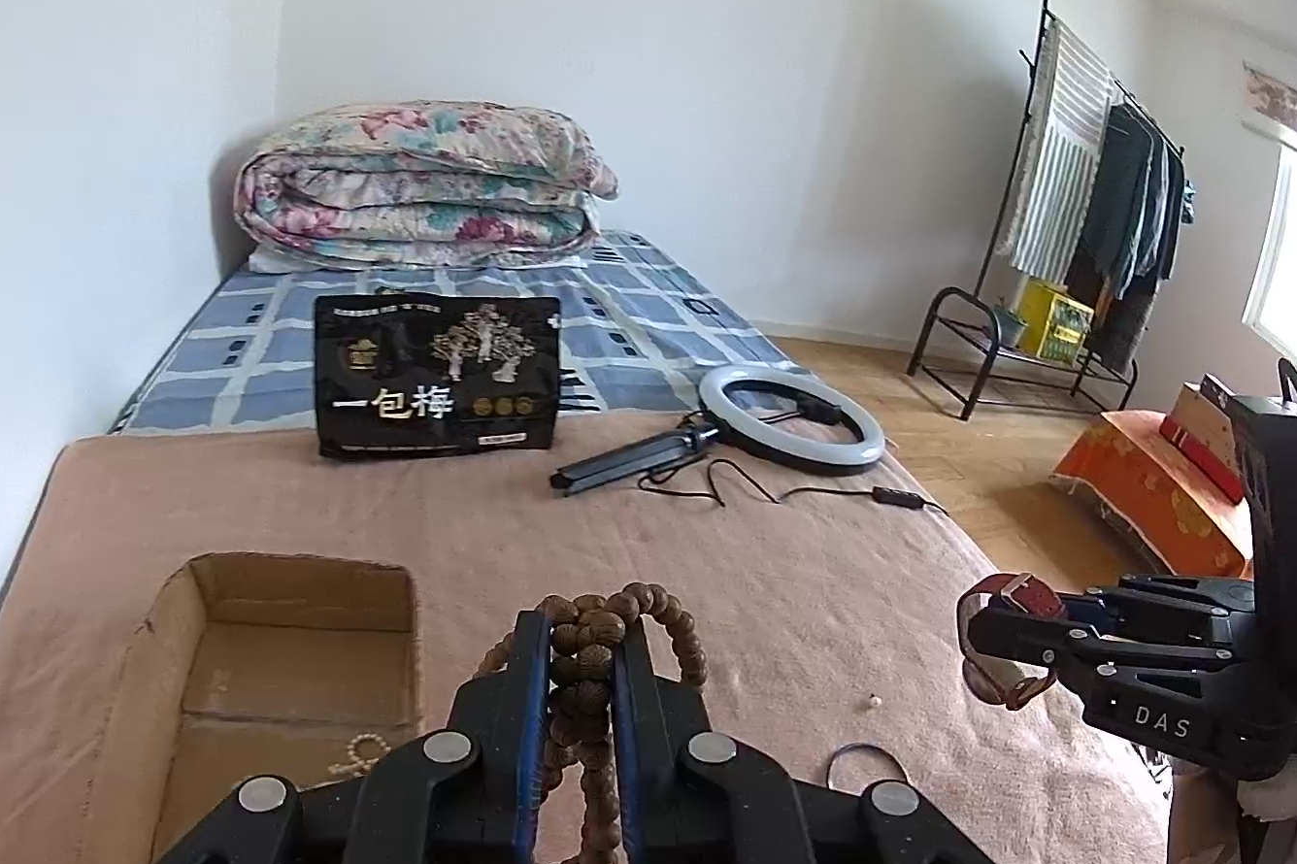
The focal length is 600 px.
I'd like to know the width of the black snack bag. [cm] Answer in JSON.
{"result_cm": 14.9}
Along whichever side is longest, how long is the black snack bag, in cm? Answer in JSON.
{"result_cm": 23.0}
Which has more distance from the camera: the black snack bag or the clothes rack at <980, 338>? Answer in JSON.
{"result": "clothes rack"}
